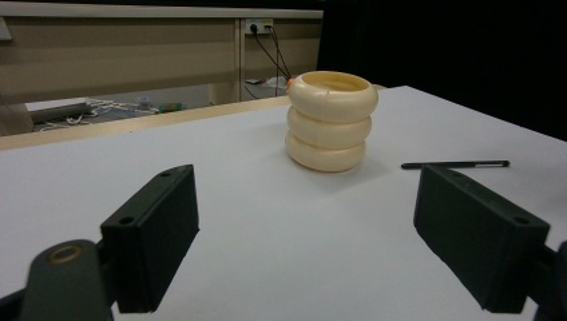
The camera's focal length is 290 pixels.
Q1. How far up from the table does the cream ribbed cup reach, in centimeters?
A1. About 9.8 cm

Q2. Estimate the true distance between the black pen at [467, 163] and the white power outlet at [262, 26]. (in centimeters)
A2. About 143.4 cm

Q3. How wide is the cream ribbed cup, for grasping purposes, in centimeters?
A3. About 9.4 cm

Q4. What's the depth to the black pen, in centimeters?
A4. About 37.5 cm

